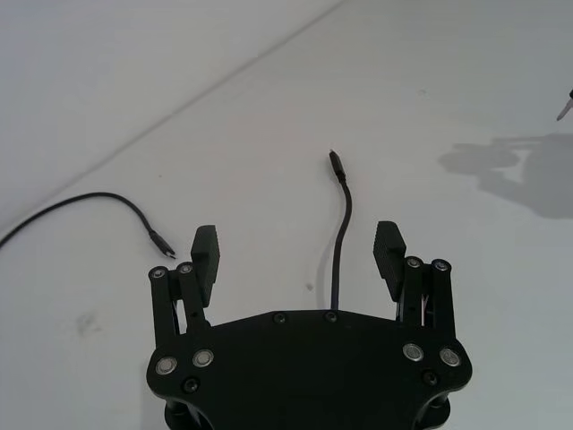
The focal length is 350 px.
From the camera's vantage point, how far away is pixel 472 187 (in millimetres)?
296

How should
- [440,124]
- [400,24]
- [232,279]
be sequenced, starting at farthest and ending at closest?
1. [400,24]
2. [440,124]
3. [232,279]

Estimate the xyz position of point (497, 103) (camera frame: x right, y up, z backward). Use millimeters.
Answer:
(226, 120, -372)

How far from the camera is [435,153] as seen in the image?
33.3cm

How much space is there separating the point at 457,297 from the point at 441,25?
1.570 feet

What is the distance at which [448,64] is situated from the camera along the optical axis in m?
0.453

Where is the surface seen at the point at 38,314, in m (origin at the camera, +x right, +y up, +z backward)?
(-0.194, -0.077, -0.273)

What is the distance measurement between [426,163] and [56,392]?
13.36 inches

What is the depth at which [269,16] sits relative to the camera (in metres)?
0.518

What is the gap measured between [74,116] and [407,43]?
1.469 ft

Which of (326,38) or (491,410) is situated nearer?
(491,410)

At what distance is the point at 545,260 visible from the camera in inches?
9.35

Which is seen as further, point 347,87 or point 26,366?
point 347,87

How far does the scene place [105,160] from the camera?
38.2 centimetres

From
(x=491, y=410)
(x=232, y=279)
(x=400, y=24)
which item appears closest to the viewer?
(x=491, y=410)

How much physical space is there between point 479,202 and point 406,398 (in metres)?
0.237

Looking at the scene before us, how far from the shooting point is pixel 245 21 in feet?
1.588

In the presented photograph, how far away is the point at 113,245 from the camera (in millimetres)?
310

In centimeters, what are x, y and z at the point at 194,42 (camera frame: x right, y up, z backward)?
(-11.1, 21.2, -42.8)

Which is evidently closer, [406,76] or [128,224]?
[128,224]

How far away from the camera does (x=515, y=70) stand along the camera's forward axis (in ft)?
1.352

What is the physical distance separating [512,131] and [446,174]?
0.297 ft

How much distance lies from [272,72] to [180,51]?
137 mm
